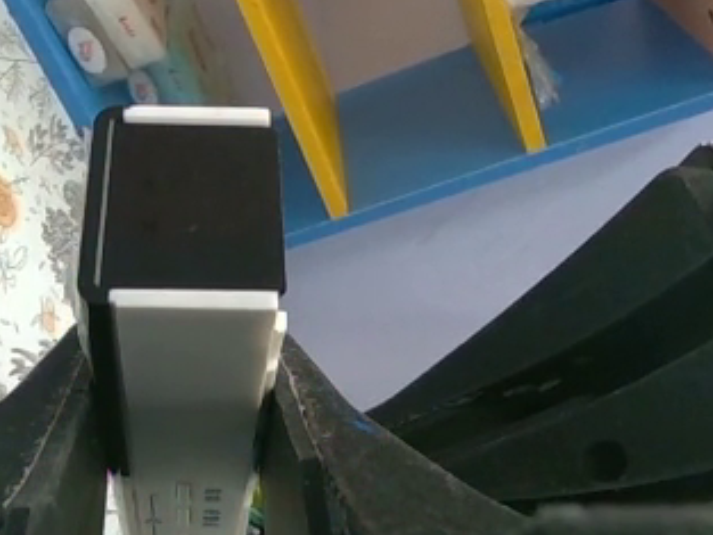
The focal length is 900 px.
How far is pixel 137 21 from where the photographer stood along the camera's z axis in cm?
55.2

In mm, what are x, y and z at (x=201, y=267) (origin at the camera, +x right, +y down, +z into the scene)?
(-17, 0, 95)

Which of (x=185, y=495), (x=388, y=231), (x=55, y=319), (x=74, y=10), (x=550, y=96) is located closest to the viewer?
(x=185, y=495)

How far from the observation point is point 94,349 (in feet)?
0.328

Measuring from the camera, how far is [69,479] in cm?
9.2

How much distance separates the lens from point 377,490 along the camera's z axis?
8.4cm

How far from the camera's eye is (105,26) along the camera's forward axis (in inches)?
21.50

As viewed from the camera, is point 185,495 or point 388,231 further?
point 388,231

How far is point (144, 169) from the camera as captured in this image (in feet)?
0.328

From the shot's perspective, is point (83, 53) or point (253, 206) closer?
point (253, 206)

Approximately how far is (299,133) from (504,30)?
138mm

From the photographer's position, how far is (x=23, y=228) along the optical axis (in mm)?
452

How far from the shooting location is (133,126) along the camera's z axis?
10.2 cm

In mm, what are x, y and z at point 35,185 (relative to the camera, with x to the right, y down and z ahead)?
(-179, -46, 480)

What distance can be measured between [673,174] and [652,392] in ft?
0.141

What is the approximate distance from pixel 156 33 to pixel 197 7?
174mm

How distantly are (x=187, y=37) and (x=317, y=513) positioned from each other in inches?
23.85

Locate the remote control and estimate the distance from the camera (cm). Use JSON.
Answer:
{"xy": [192, 451], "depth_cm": 12.6}
